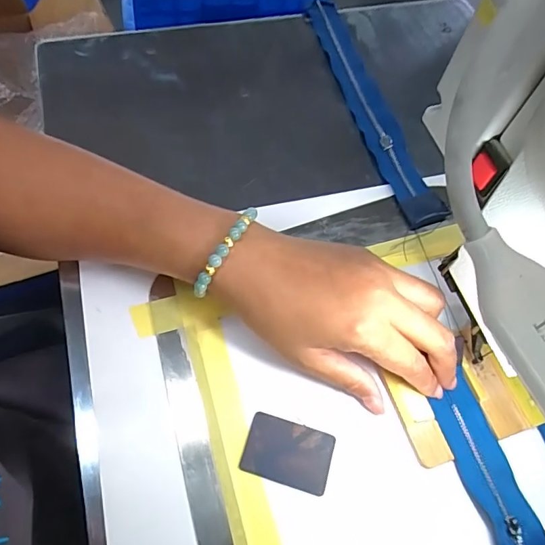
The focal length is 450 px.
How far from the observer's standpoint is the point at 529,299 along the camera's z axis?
0.502ft

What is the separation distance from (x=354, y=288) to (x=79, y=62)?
34.1 cm

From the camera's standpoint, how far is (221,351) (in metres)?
0.299

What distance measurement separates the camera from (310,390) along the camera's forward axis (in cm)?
29.0

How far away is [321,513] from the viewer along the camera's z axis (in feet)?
0.880

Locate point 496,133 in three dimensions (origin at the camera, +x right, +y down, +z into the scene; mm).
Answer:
(98, -61, 198)

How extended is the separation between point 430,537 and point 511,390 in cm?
10.5

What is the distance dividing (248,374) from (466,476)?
0.145 m

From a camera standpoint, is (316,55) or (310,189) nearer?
(310,189)

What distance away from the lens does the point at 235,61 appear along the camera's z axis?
1.438 feet

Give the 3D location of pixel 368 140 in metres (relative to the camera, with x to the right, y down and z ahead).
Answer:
(0.084, -0.115, 0.396)

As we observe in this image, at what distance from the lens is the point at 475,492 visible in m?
0.269

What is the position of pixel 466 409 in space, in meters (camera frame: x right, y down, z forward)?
(0.125, 0.089, 0.292)

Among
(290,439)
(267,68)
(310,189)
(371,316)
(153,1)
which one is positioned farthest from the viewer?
(153,1)

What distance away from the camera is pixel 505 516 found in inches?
10.32

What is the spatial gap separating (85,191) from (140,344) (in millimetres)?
103

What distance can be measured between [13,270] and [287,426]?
351 mm

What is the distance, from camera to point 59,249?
0.297 meters

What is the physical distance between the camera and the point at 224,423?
0.276 meters

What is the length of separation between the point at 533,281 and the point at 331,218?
0.211 metres

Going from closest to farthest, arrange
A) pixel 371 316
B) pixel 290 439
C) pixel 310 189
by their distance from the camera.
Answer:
1. pixel 371 316
2. pixel 290 439
3. pixel 310 189

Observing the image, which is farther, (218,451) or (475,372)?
(475,372)

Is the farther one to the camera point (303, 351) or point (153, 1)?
point (153, 1)
